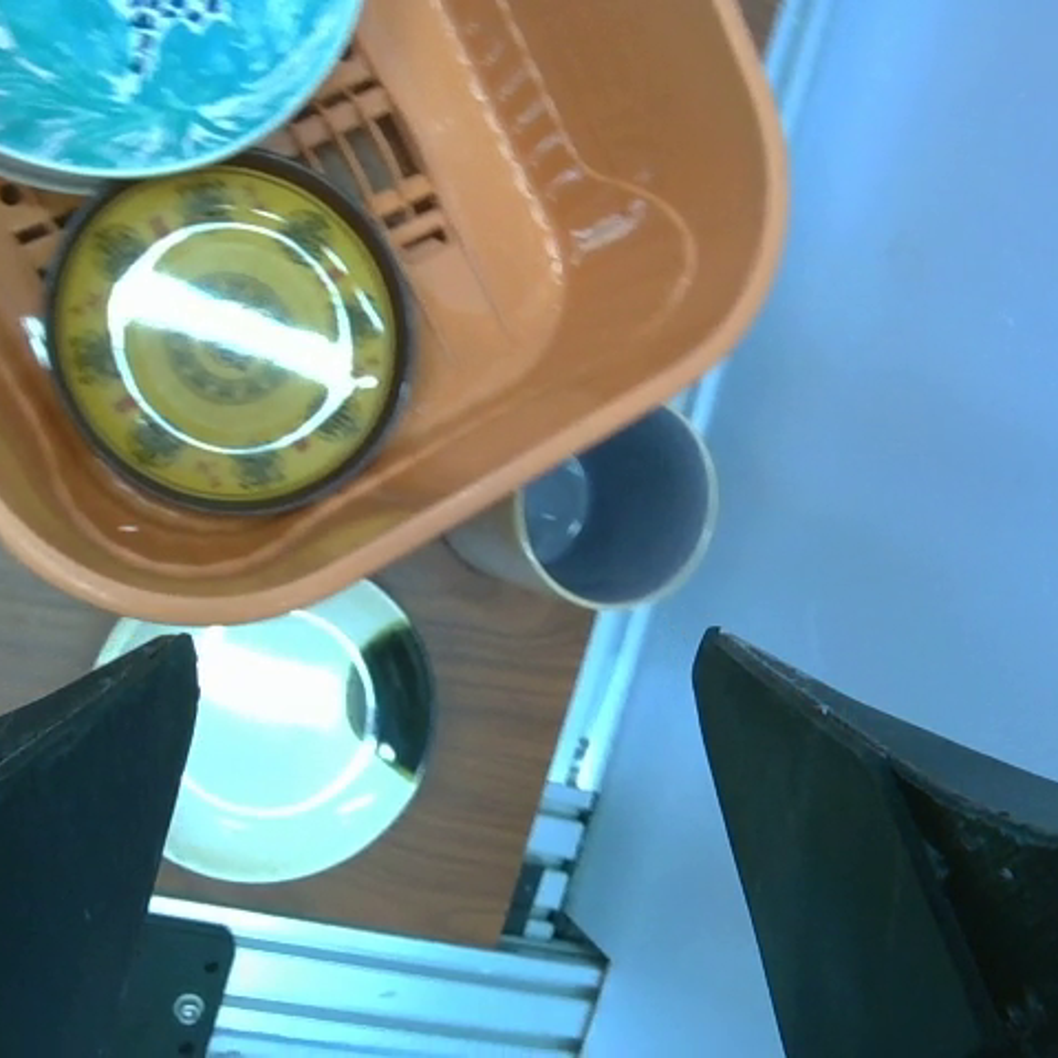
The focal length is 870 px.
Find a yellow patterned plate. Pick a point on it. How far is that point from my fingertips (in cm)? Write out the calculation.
Where the fingertips would meet: at (443, 647), depth ≈ 14.9 cm
Yellow patterned plate: at (230, 347), depth ≈ 36.8 cm
Ahead = object depth - fingertip depth = 36.8 - 14.9 = 21.9 cm
Right of the fingertips ≈ -9.3 cm
Down from the fingertips ≈ -10.1 cm
Total distance = √(ahead² + right² + down²) = √(21.9² + (-9.3)² + (-10.1)²) = 25.8 cm
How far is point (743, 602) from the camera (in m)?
0.447
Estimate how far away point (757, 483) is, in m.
0.460
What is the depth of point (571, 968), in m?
0.472
